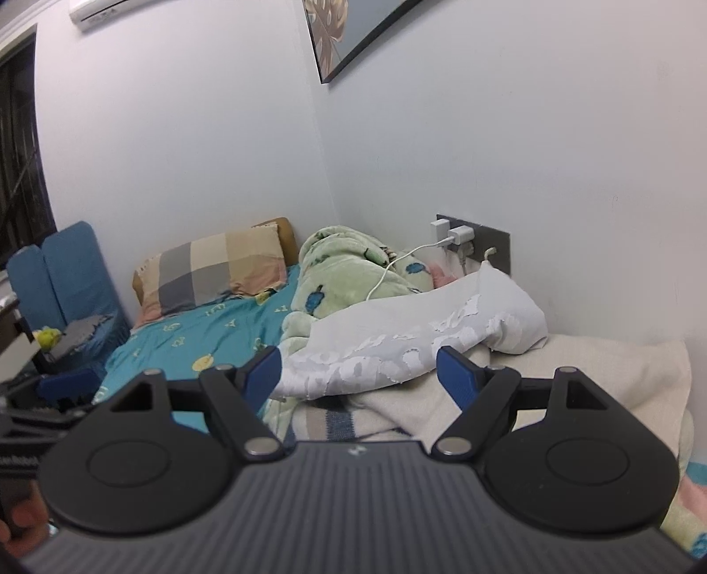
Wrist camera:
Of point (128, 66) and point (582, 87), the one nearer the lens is point (582, 87).
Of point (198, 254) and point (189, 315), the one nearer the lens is point (189, 315).
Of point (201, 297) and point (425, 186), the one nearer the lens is point (425, 186).
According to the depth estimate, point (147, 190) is 53.1 inches from the camera.
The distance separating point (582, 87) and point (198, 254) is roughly 56.7 inches.
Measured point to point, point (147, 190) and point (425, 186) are 53.1 inches apart.
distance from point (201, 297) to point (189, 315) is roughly 3.9 inches
